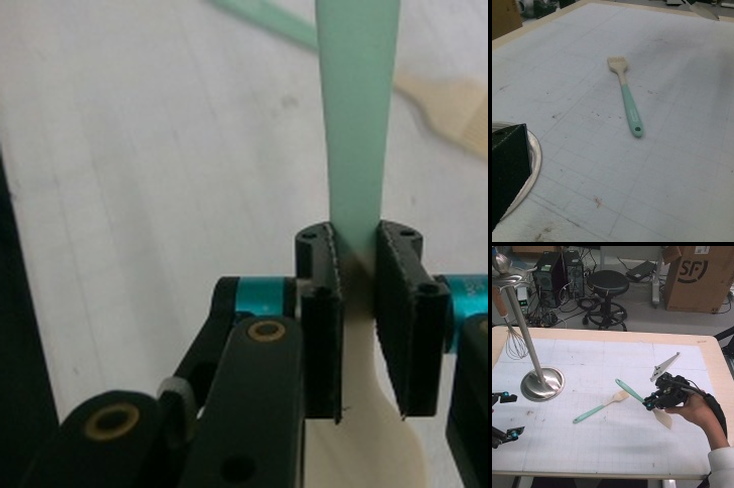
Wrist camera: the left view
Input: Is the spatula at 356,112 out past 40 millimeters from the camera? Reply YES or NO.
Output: YES
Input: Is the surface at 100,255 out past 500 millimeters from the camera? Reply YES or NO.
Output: NO
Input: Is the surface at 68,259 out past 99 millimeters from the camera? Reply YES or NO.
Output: YES
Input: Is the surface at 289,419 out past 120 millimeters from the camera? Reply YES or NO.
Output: NO
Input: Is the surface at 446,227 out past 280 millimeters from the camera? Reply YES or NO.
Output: NO
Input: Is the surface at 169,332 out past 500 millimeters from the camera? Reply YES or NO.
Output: NO
